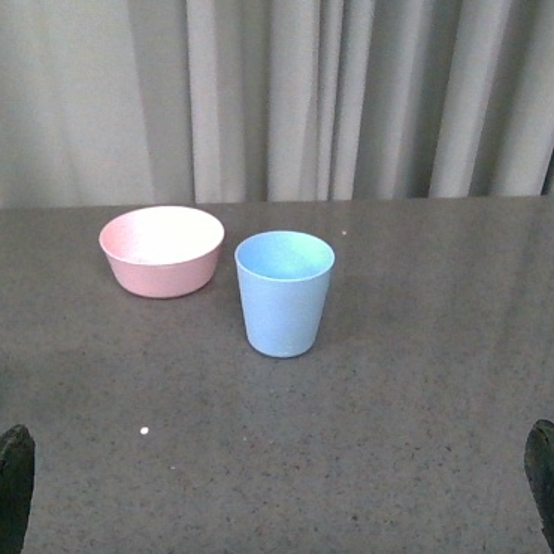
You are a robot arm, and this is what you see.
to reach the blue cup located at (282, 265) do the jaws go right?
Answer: yes
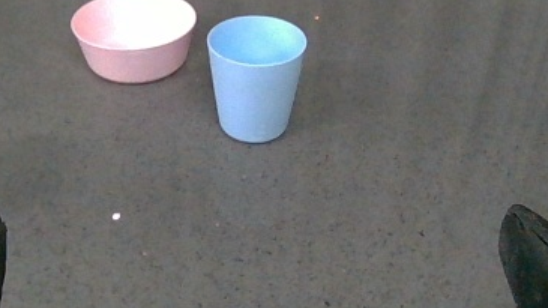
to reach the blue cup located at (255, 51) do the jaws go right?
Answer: yes
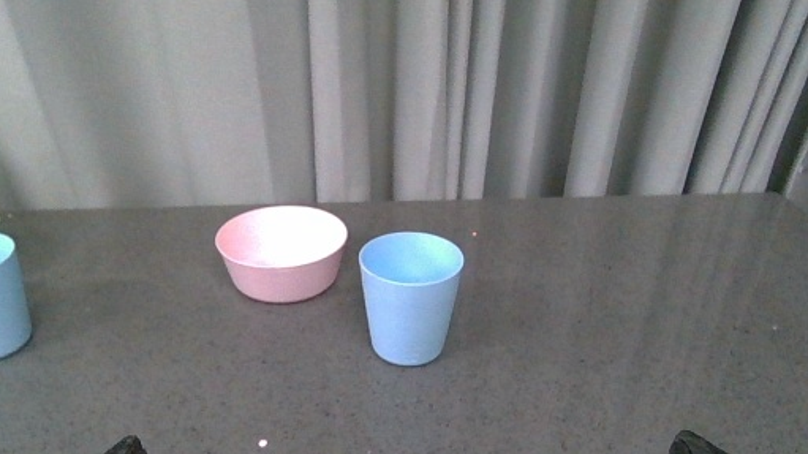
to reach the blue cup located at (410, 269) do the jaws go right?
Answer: yes
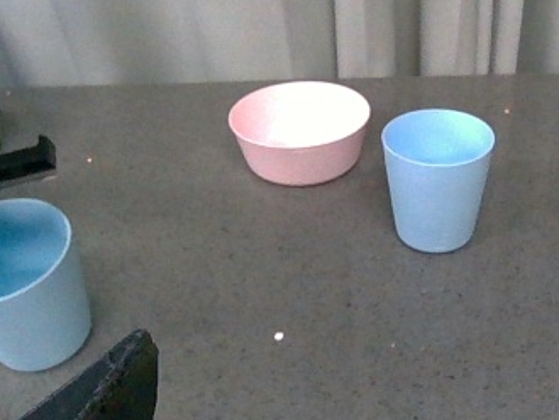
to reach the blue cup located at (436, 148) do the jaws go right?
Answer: yes
